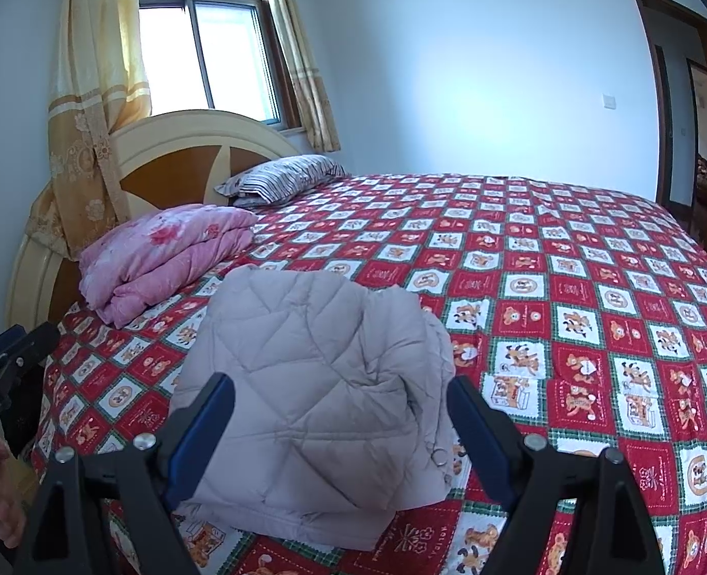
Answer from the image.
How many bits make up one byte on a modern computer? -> Eight bits
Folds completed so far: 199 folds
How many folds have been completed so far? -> 199 folds
For the log: distance between pixel [512, 156] and the bedspread at [601, 278] (centimetres)? Roughly is fine. Don't use digits. -> One hundred seventy-six centimetres
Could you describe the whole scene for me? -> A large bed with a red, white and green patterned cover fills a bedroom with pale walls, and a folded light grey quilted item lies on it between two dark gripper arms. A pink floral bundle of bedding and a striped pillow rest near the curved headboard. Behind them is a window with yellowish curtains, and a doorway is visible on the right.
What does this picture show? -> It shows two dark robotic grippers in front of a folded grey quilted item on a bed with a red checkered teddy-bear cover.
